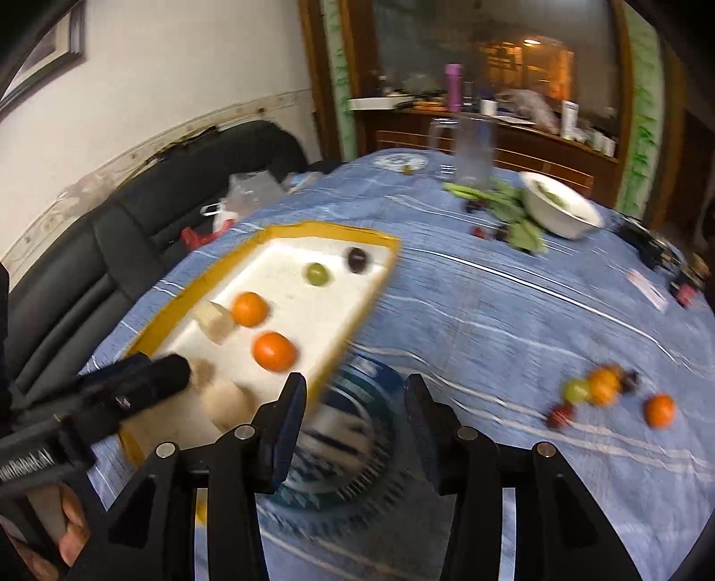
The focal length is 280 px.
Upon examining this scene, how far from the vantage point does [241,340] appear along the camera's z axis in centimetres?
25.1

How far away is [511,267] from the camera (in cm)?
27.9

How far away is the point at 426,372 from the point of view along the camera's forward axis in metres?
0.207

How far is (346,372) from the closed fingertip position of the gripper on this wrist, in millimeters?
91

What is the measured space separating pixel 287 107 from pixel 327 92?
27.0 centimetres

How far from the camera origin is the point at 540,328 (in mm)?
222

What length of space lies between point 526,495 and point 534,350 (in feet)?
0.639

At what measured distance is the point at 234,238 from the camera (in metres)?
0.377

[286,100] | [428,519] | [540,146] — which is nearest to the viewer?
[428,519]

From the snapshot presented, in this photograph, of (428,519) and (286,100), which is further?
(286,100)

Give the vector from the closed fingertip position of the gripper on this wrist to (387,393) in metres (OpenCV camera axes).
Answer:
(0.024, 0.028, 0.071)

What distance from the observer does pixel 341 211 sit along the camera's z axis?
0.396 m

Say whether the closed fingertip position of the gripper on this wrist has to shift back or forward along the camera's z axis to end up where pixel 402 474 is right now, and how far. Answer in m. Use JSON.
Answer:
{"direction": "forward", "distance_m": 0.027}

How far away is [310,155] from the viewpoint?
1534 millimetres

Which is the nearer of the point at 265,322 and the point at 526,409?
the point at 526,409

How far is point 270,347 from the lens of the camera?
204 millimetres

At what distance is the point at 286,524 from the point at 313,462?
2.01 inches

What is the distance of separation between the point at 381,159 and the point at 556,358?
55.5cm

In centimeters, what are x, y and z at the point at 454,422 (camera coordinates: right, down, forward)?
(3.5, 3.9, 8.5)

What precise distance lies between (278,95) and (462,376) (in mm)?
1697

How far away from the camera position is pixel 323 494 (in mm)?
151

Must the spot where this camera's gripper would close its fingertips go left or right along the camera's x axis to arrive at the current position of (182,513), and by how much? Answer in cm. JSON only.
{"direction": "left", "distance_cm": 4.5}

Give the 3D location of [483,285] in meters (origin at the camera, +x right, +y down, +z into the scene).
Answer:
(0.137, -0.024, 0.265)

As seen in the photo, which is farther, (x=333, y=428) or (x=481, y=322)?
(x=481, y=322)

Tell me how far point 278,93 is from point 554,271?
164.7cm

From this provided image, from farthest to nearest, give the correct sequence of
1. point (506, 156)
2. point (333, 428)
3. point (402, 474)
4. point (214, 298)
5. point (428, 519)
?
point (506, 156), point (214, 298), point (333, 428), point (402, 474), point (428, 519)

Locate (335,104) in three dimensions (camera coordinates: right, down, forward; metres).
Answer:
(-0.101, -1.158, 1.246)
